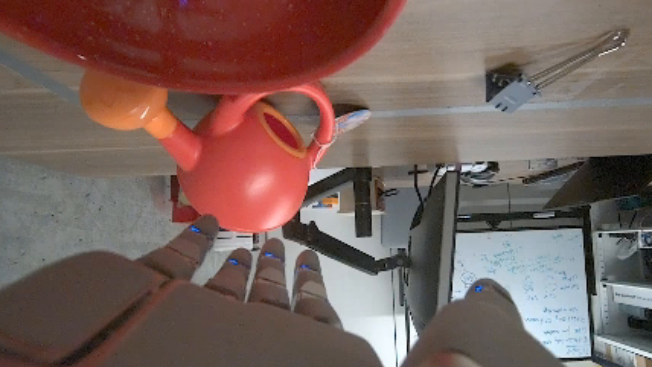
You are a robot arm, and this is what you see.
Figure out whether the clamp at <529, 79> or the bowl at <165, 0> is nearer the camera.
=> The bowl
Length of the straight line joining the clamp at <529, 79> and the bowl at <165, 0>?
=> 0.271 m
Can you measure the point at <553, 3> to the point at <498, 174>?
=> 0.952 m
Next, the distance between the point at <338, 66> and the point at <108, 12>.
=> 0.105 m
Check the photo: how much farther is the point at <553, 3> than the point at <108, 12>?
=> 0.056 m
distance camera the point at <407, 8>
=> 0.219 m
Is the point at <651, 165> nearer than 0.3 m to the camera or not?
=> No
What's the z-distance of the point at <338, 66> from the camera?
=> 0.170 m
